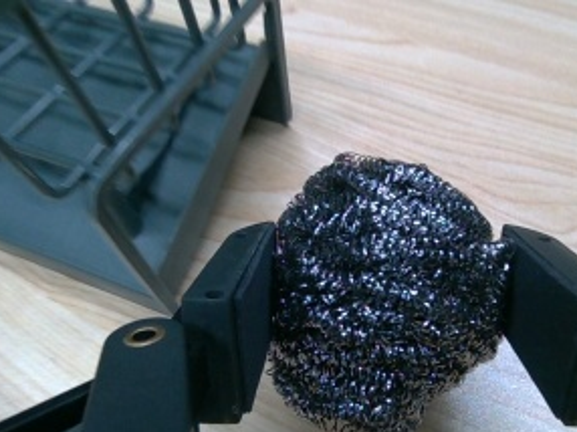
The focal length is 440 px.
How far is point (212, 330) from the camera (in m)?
0.07
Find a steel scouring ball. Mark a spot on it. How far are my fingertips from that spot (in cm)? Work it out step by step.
Where the fingertips would meet: at (387, 267), depth ≈ 11.2 cm
Steel scouring ball: at (392, 261), depth ≈ 8.0 cm
Ahead = object depth − fingertip depth = 8.0 − 11.2 = -3.2 cm
Right of the fingertips ≈ -0.2 cm
Down from the fingertips ≈ -0.3 cm
Total distance = √(ahead² + right² + down²) = √((-3.2)² + (-0.2)² + (-0.3)²) = 3.2 cm
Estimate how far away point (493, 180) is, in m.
0.17
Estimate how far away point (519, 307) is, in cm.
8.8
